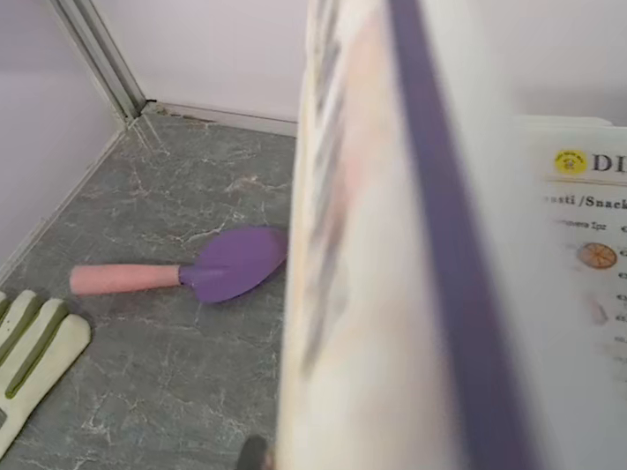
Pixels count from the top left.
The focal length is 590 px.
Point [601, 227] has a depth from the camera of 28.6 cm.
Checking point [163, 337] against point [12, 245], the farther from the camera turns out to be point [12, 245].
Comparing how far point [212, 391] and point [175, 169] are from the camera, the nearer is point [212, 391].
Straight-line distance, point [212, 391] to point [227, 326]: 5.3 cm.
In camera coordinates, point [180, 451] has a depth of 46.2 cm.
Relative to the camera, point [227, 326] sits at a depth of 51.6 cm.
Point [175, 169] lies at a distance from point [601, 227] of about 47.2 cm.
